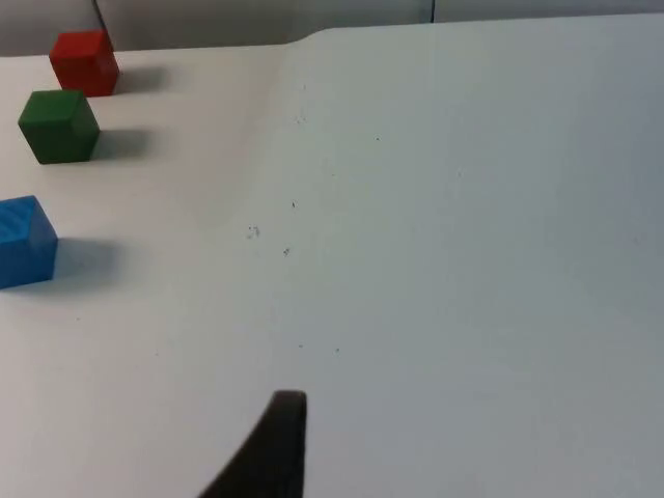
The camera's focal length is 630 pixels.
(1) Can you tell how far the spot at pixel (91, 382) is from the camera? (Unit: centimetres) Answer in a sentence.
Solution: From the lens, the spot at pixel (91, 382) is about 45.3 centimetres away.
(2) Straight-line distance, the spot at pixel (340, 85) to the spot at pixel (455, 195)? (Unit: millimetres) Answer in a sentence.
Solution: The direct distance between the spot at pixel (340, 85) and the spot at pixel (455, 195) works out to 205 millimetres.
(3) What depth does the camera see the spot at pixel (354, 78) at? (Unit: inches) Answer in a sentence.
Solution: The spot at pixel (354, 78) is at a depth of 26.9 inches.
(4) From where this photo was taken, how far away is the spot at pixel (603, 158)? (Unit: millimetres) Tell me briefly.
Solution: The spot at pixel (603, 158) sits 575 millimetres from the camera.
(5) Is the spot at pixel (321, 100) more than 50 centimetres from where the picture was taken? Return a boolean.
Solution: true
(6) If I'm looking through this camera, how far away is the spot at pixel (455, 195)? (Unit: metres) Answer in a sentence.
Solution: From where the picture was taken, the spot at pixel (455, 195) is about 0.555 metres away.
